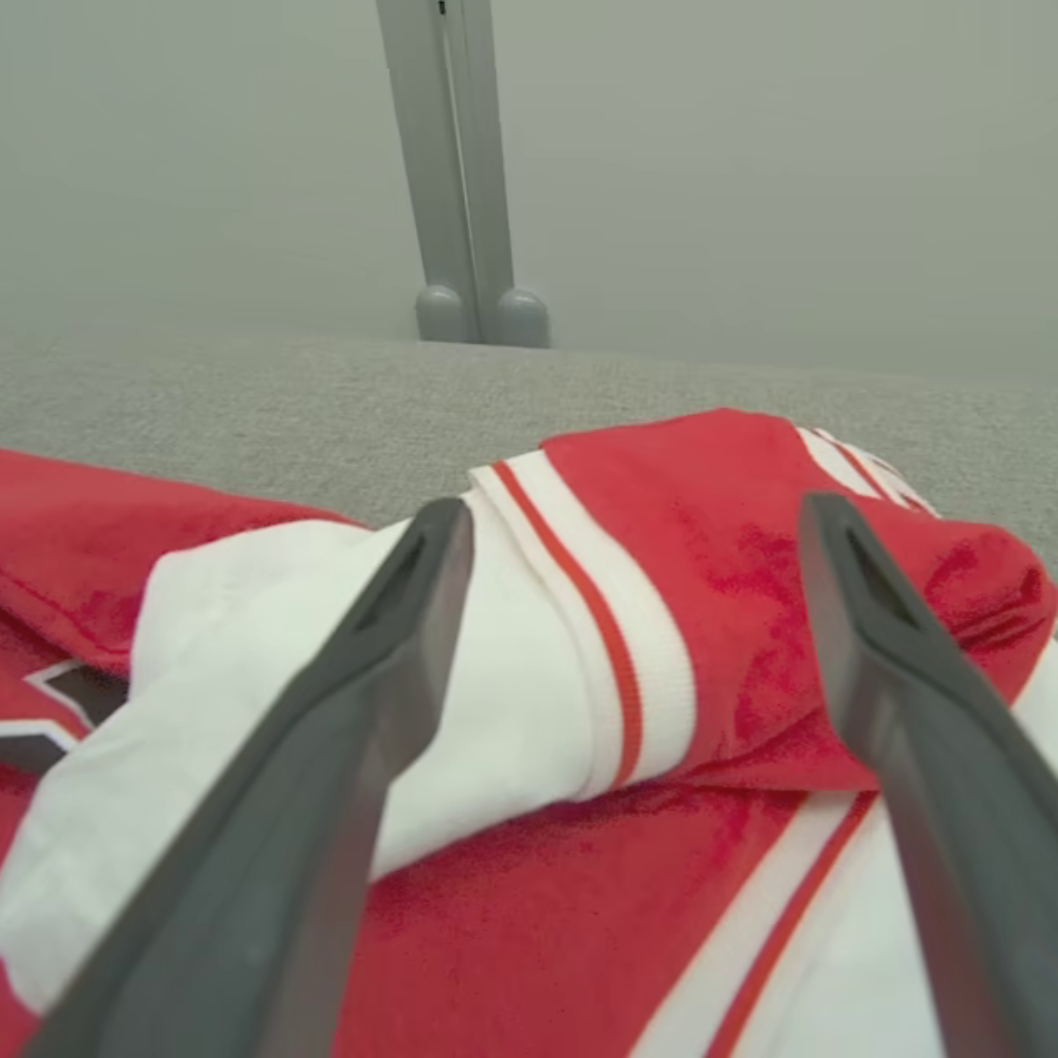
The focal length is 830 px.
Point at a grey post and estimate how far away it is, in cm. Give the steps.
Location: (443, 106)
Edges: (394, 107), (498, 93)
Span in the image = sqrt((498 - 394)^2 + (107 - 93)^2) = 105 px
True span: about 7.4 cm
Distance = focal length * true span / span in the image = 830 * 7.4 / 105 = 58.5 cm
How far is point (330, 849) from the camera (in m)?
0.067
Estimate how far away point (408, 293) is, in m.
0.663
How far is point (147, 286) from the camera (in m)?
0.698
